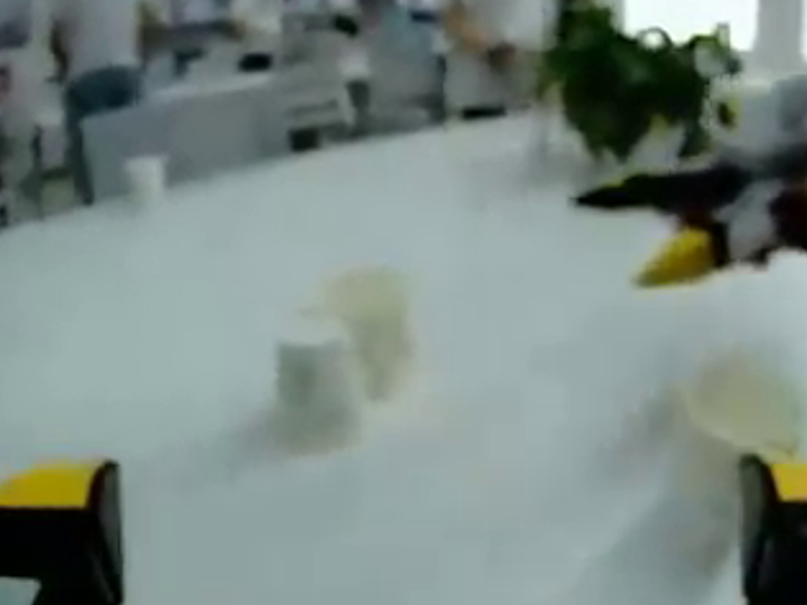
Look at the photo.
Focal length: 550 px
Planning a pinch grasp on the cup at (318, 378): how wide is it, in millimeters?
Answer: 56 millimeters
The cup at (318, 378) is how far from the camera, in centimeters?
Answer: 34.9 centimeters
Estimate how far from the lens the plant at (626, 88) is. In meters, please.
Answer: 0.787 meters
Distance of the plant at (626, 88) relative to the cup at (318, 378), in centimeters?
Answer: 66.9 centimeters
